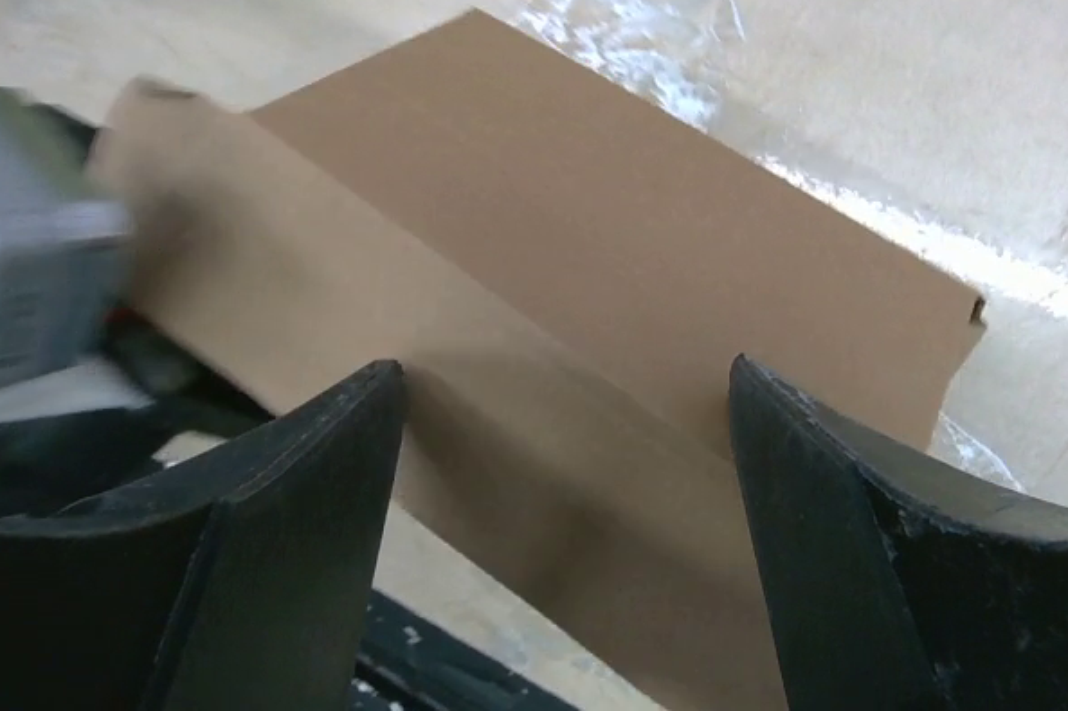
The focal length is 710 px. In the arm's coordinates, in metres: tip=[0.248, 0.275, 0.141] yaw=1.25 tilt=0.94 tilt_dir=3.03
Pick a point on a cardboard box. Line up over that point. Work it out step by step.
Cardboard box: at (461, 207)
Where the gripper would land: (564, 375)
Error right in the image ≈ -0.026 m
Error up in the image ≈ 0.038 m
Image right, in the arm's axes = (cos(yaw), sin(yaw)) = (cos(1.25), sin(1.25)) = (0.315, 0.949)
Image up, in the arm's axes = (-sin(yaw), cos(yaw)) = (-0.949, 0.315)
Move = error right × image right + error up × image up = -0.026 × (0.315, 0.949) + 0.038 × (-0.949, 0.315) = (-0.044, -0.013) m
Target = tip + move = (0.248, 0.275) + (-0.044, -0.013) = (0.204, 0.262) m
Length of the move = √((-0.044)² + (-0.013)²) = 0.046 m
Lined up to begin with (within 0.02 m)? 0.046 ≥ 0.02, so no
